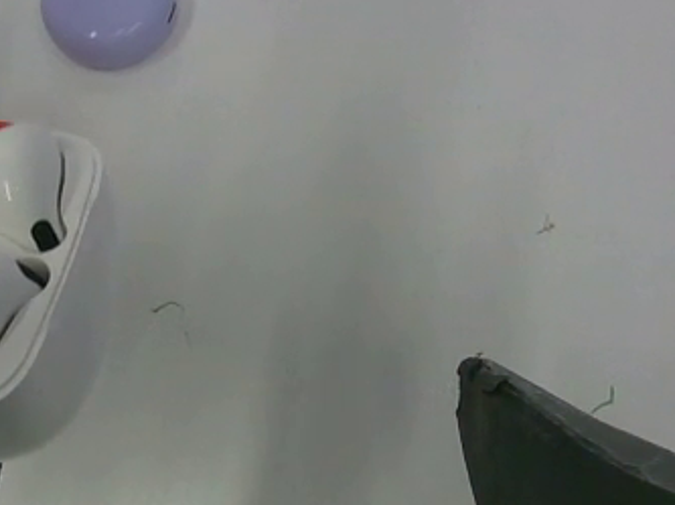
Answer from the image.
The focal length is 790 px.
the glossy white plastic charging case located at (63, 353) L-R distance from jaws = 2.1 centimetres left
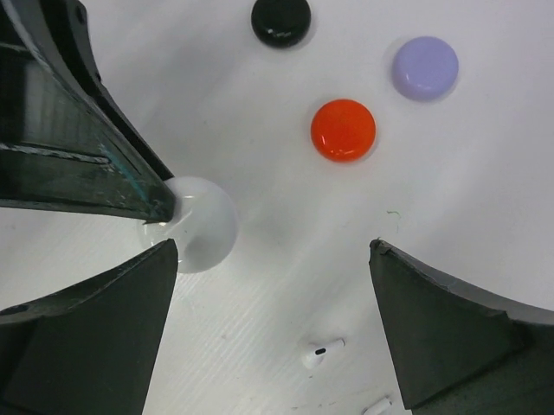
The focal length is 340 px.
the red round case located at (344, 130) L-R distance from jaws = 5.2 centimetres right
